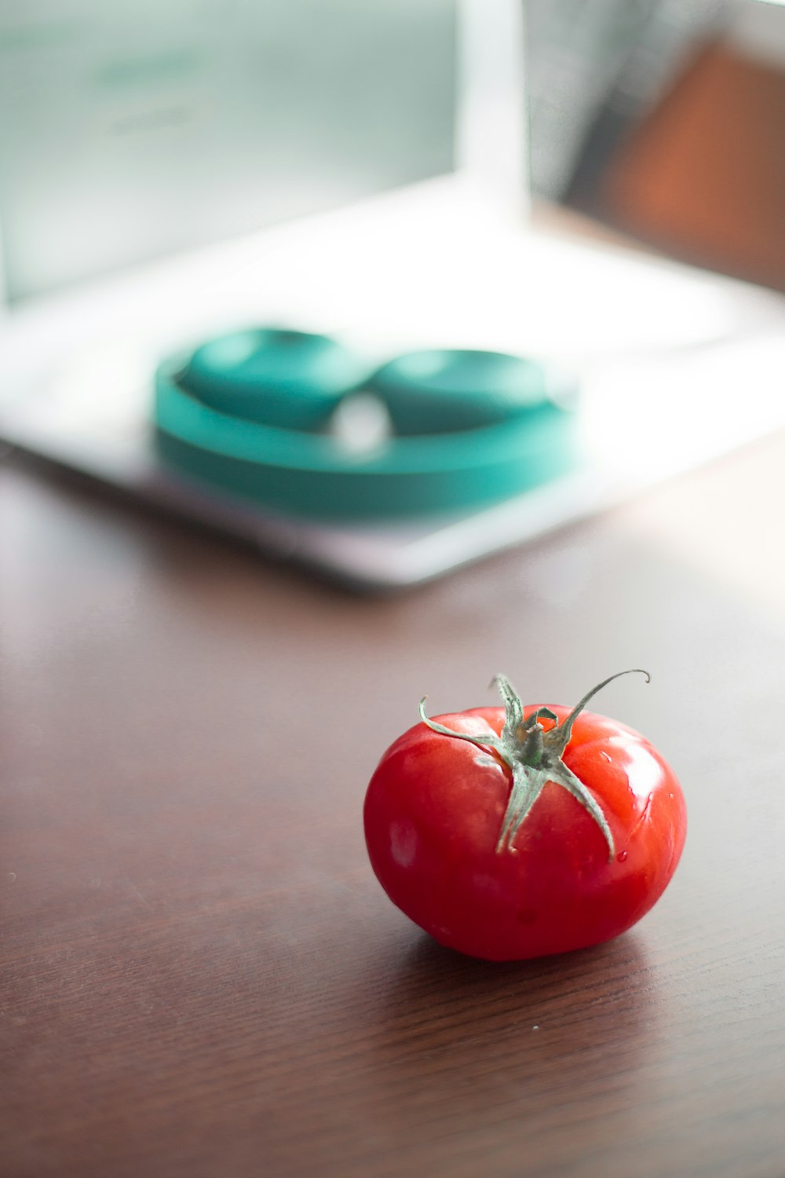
Query: Can I get the width of the red tomato located at <523, 827>? [cm] No need to be exact. Say it as you would aloud.
Result: seven centimetres
Query: Jaw opening for the green calyx on tomato located at <534, 756>? [cm] No need to be exact. Say it as you would aloud.
Result: five centimetres
Query: Range to the green calyx on tomato located at <534, 756>? [cm] No need to be exact. Say it as you would aloud.
Result: forty-seven centimetres
Query: At what distance from the camera does the red tomato located at <523, 827> appear? [cm] No need to be exact. Say it as you would aloud.
Result: forty-six centimetres
